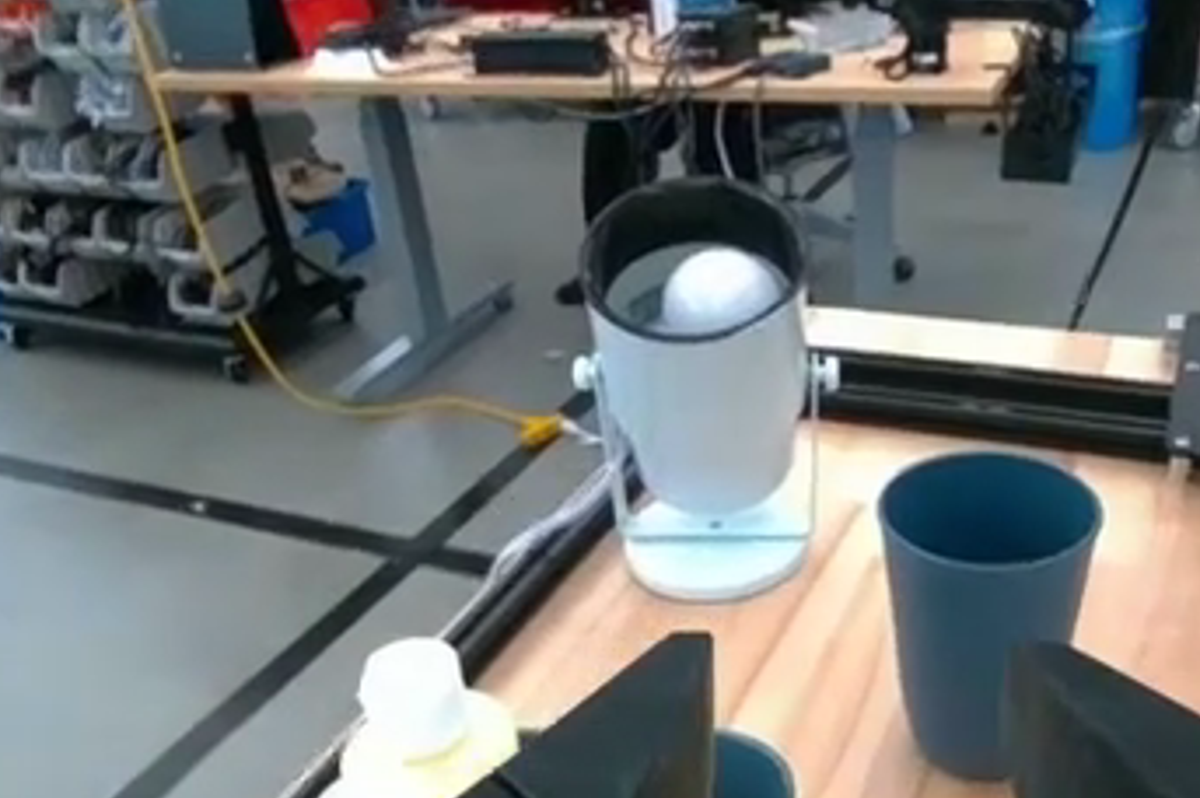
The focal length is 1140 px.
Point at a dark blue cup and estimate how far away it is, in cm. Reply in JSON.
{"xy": [988, 519], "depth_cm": 47.6}
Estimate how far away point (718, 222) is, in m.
0.546
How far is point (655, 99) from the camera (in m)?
2.031
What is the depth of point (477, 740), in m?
0.319
